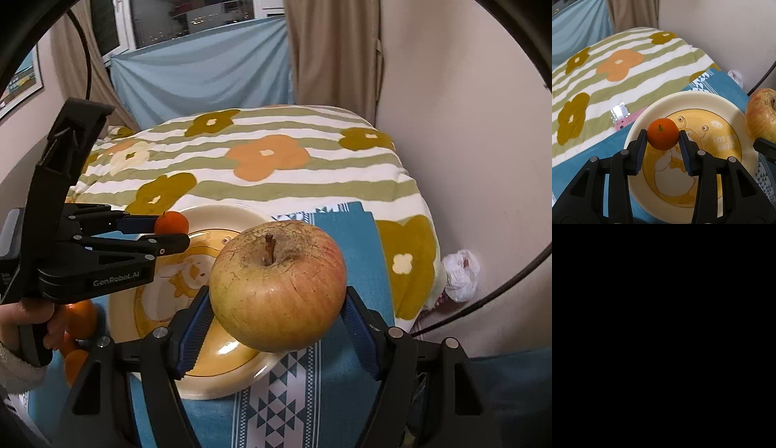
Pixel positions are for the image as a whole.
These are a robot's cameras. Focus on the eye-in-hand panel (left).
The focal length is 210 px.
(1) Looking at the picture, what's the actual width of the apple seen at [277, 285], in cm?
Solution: 6.2 cm
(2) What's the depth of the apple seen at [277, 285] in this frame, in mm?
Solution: 79 mm
